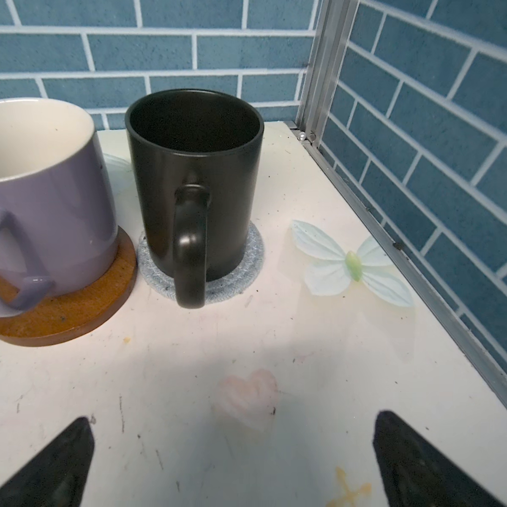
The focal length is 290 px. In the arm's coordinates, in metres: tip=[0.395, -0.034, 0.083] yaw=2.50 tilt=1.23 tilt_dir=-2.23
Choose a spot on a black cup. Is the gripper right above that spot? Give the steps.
Black cup: pixel (193, 131)
Where the gripper would land: (220, 471)
Error right in the image ≈ -0.027 m
Error up in the image ≈ 0.180 m
Image right, in the arm's axes = (cos(yaw), sin(yaw)) = (cos(2.50), sin(2.50)) = (-0.801, 0.598)
Image up, in the arm's axes = (-sin(yaw), cos(yaw)) = (-0.598, -0.801)
Move = error right · image right + error up · image up = -0.027 · (-0.801, 0.598) + 0.180 · (-0.598, -0.801) = (-0.086, -0.160) m
Target = tip + move = (0.395, -0.034) + (-0.086, -0.160) = (0.309, -0.194) m
Distance to move = √((-0.086)² + (-0.160)²) = 0.182 m
Lined up (within 0.02 m)? 0.182 ≥ 0.02, so no
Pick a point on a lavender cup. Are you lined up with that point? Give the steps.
Lavender cup: pixel (4, 161)
Where the gripper would land: (220, 471)
Error right in the image ≈ -0.147 m
Error up in the image ≈ 0.141 m
Image right, in the arm's axes = (cos(yaw), sin(yaw)) = (cos(2.50), sin(2.50)) = (-0.801, 0.598)
Image up, in the arm's axes = (-sin(yaw), cos(yaw)) = (-0.598, -0.801)
Move = error right · image right + error up · image up = -0.147 · (-0.801, 0.598) + 0.141 · (-0.598, -0.801) = (0.033, -0.201) m
Target = tip + move = (0.395, -0.034) + (0.033, -0.201) = (0.428, -0.235) m
Distance to move = √(0.033² + (-0.201)²) = 0.204 m
Lined up (within 0.02 m)? 0.204 ≥ 0.02, so no
